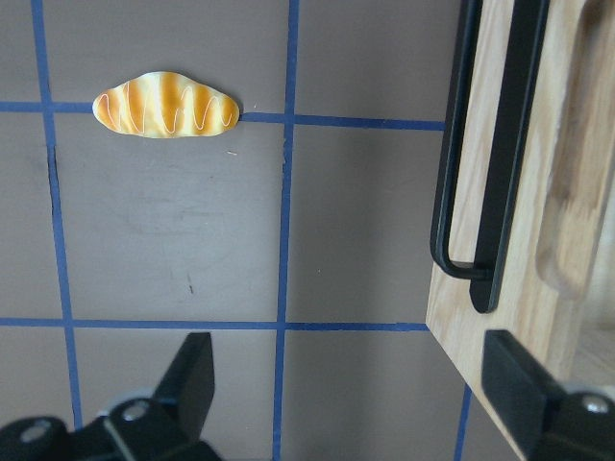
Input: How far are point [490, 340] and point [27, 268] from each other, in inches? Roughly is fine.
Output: Approximately 20in
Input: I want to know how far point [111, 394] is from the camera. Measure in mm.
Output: Approximately 531mm
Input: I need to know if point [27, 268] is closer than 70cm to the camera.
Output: Yes
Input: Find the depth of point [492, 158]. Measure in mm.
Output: Approximately 294mm
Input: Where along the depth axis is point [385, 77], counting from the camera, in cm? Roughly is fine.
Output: Approximately 46cm
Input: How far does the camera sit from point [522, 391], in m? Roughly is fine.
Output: Approximately 0.12m
